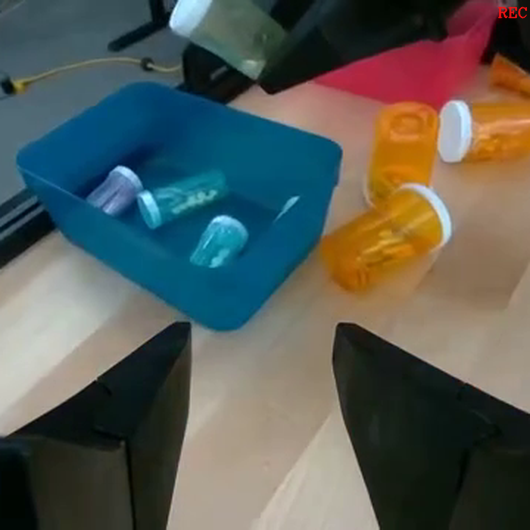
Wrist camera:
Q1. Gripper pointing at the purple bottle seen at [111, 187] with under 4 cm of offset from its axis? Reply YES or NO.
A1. NO.

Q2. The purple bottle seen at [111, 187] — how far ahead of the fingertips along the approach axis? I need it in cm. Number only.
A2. 25.8

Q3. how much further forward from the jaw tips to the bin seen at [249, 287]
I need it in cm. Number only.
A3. 14.7

